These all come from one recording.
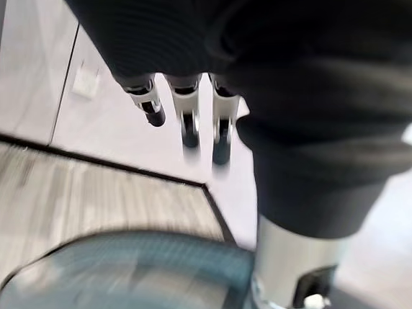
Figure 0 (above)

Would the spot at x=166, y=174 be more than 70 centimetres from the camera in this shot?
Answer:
Yes.
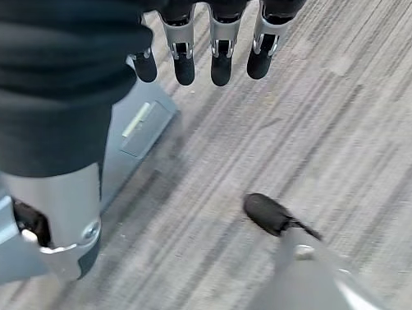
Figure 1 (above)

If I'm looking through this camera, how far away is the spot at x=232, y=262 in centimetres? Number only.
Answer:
58.4
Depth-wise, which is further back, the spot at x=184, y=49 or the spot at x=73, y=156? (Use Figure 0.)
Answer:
spot at x=73, y=156
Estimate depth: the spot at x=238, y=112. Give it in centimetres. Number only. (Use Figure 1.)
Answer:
64.6
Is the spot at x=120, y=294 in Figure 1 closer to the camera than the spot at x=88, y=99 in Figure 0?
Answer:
Yes.
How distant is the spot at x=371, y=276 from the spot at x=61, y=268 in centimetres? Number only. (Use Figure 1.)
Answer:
67.6
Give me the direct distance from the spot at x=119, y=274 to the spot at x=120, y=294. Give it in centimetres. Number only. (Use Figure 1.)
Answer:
4.6
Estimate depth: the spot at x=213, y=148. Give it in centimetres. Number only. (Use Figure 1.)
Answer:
64.0
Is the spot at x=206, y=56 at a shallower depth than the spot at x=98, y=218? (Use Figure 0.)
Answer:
Yes.
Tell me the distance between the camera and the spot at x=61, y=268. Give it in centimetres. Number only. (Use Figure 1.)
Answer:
7.4
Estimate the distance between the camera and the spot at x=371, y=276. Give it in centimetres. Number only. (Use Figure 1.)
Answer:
56.8
